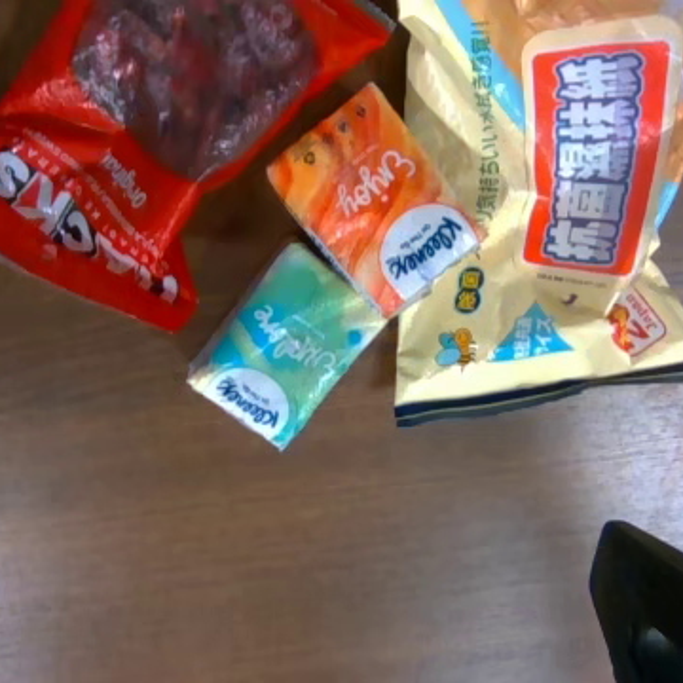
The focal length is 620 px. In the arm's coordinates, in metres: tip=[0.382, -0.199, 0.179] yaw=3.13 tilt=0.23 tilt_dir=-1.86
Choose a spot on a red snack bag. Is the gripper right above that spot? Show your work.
Red snack bag: at (143, 131)
Spot straight below the gripper: (268, 335)
Offset right in the picture ~ -0.046 m
Offset up in the picture ~ 0.076 m
Picture right, in the arm's axes = (cos(yaw), sin(yaw)) = (cos(3.13), sin(3.13)) = (-1.000, 0.012)
Picture up, in the arm's axes = (-sin(yaw), cos(yaw)) = (-0.012, -1.000)
Move = offset right * picture right + offset up * picture up = -0.046 * (-1.000, 0.012) + 0.076 * (-0.012, -1.000) = (0.045, -0.077) m
Goal = tip + move = (0.382, -0.199) + (0.045, -0.077) = (0.427, -0.276) m
Length of the move = sqrt(0.045**2 + (-0.077)**2) = 0.089 m
Lined up (within 0.02 m)? 0.089 >= 0.02, so no
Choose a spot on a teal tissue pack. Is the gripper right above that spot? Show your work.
Teal tissue pack: at (279, 342)
Spot straight below the gripper: (268, 335)
Offset right in the picture ~ 0.004 m
Offset up in the picture ~ -0.003 m
Picture right, in the arm's axes = (cos(yaw), sin(yaw)) = (cos(3.13), sin(3.13)) = (-1.000, 0.012)
Picture up, in the arm's axes = (-sin(yaw), cos(yaw)) = (-0.012, -1.000)
Move = offset right * picture right + offset up * picture up = 0.004 * (-1.000, 0.012) + (-0.003) * (-0.012, -1.000) = (-0.004, 0.003) m
Goal = tip + move = (0.382, -0.199) + (-0.004, 0.003) = (0.378, -0.196) m
Length of the move = sqrt((-0.004)**2 + 0.003**2) = 0.005 m
Lined up (within 0.02 m)? 0.005 < 0.02, so yes
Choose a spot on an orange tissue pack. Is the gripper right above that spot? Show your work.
Orange tissue pack: at (372, 190)
Spot straight below the gripper: (268, 335)
Offset right in the picture ~ 0.037 m
Offset up in the picture ~ 0.056 m
Picture right, in the arm's axes = (cos(yaw), sin(yaw)) = (cos(3.13), sin(3.13)) = (-1.000, 0.012)
Picture up, in the arm's axes = (-sin(yaw), cos(yaw)) = (-0.012, -1.000)
Move = offset right * picture right + offset up * picture up = 0.037 * (-1.000, 0.012) + 0.056 * (-0.012, -1.000) = (-0.038, -0.056) m
Goal = tip + move = (0.382, -0.199) + (-0.038, -0.056) = (0.344, -0.255) m
Length of the move = sqrt((-0.038)**2 + (-0.056)**2) = 0.068 m
Lined up (within 0.02 m)? 0.068 >= 0.02, so no
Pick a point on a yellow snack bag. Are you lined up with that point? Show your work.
Yellow snack bag: at (570, 209)
Spot straight below the gripper: (268, 335)
Offset right in the picture ~ 0.118 m
Offset up in the picture ~ 0.050 m
Picture right, in the arm's axes = (cos(yaw), sin(yaw)) = (cos(3.13), sin(3.13)) = (-1.000, 0.012)
Picture up, in the arm's axes = (-sin(yaw), cos(yaw)) = (-0.012, -1.000)
Move = offset right * picture right + offset up * picture up = 0.118 * (-1.000, 0.012) + 0.050 * (-0.012, -1.000) = (-0.119, -0.049) m
Goal = tip + move = (0.382, -0.199) + (-0.119, -0.049) = (0.263, -0.248) m
Length of the move = sqrt((-0.119)**2 + (-0.049)**2) = 0.129 m
Lined up (within 0.02 m)? 0.129 >= 0.02, so no
